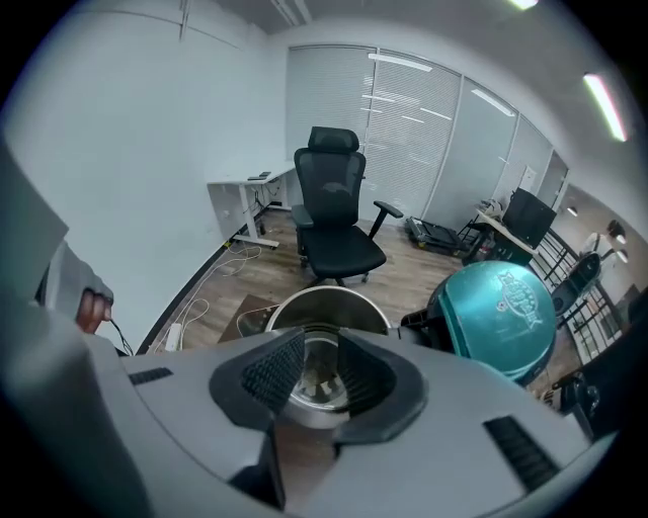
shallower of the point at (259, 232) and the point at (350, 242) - The point at (350, 242)
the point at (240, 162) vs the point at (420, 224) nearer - The point at (240, 162)
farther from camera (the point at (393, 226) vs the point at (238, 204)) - The point at (393, 226)
